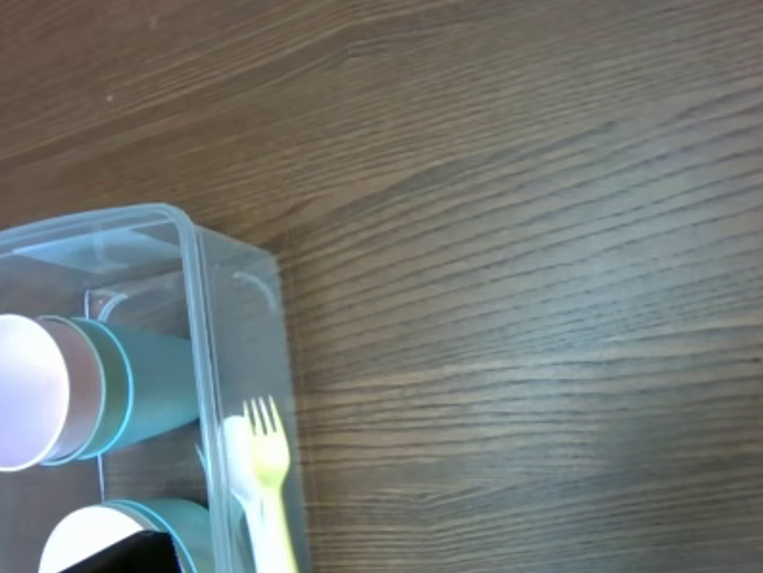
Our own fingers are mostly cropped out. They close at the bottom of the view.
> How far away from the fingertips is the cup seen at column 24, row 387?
29.2 cm
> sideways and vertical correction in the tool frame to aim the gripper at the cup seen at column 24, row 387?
left 21.3 cm; down 7.3 cm
